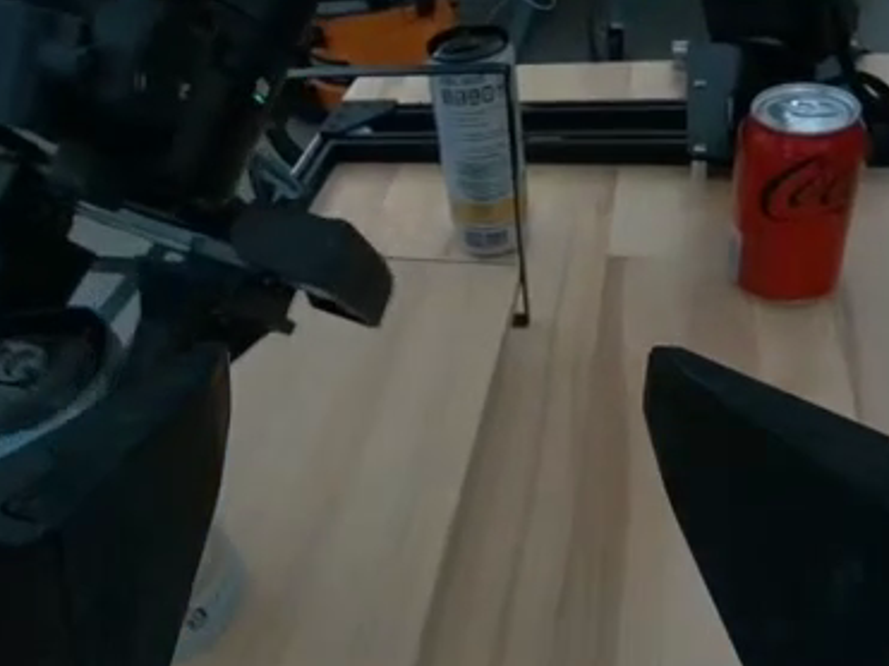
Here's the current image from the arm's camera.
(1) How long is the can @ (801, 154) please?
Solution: 13.2 cm
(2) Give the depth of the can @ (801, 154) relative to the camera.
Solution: 41.2 cm
